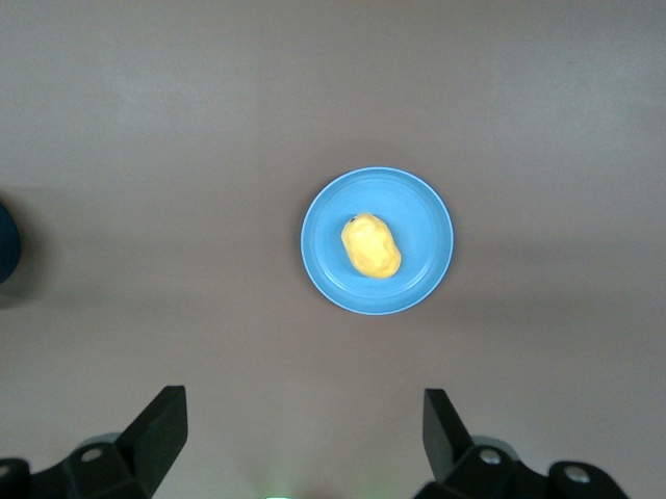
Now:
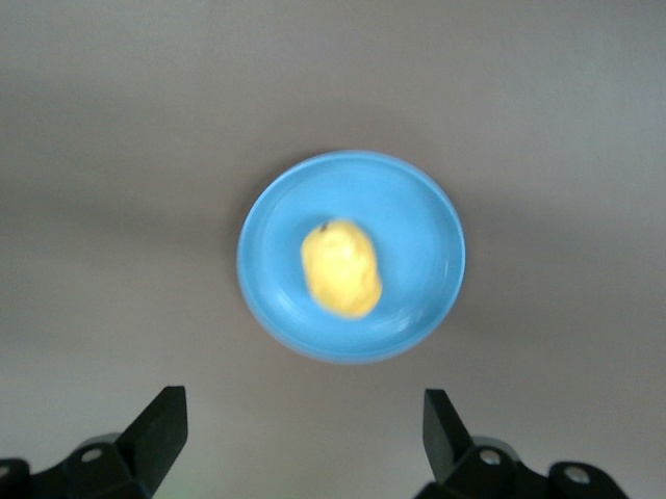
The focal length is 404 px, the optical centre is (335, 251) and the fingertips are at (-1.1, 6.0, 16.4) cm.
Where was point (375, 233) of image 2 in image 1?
[389, 222]
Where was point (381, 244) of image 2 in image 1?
[395, 229]
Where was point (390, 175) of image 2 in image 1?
[397, 182]
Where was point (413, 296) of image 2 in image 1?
[422, 262]
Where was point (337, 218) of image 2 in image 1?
[361, 213]
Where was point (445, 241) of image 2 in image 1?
[438, 221]
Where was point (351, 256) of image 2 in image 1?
[373, 231]
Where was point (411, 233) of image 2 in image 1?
[414, 219]
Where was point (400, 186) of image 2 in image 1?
[404, 189]
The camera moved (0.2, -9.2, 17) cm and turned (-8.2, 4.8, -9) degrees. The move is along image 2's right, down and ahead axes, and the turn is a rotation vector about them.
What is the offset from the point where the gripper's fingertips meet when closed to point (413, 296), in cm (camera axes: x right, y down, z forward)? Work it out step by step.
In image 1: (422, 262)
Lens distortion: small
Without the rotation = (422, 262) rotated by (8.2, -4.8, 9) degrees = (389, 215)
Disparity in y = 215 - 296 = -81 px
Pixels from centre = 215 - 251 = -36 px
Depth = (focal length * move down - pixels from centre * move ahead) / disparity = (404 * (-9.2) - (-36) * 17) / (-81) = (-3716.8 - (-612)) / (-81) = -3104.8 / (-81) = 38.3 cm
Right of the camera = (x - centre x) * depth / focal length = (413 - 335) * 38.3 / 404 = 7.4 cm
Down from the camera = (y - centre y) * depth / focal length = (296 - 251) * 38.3 / 404 = 4.3 cm
Offset = (right, down, depth) - fingertips = (7.4, 4.3, 38.3) - (-1.1, 6.0, 16.4) = (8.5, -1.7, 21.9) cm
Between the fingers? no
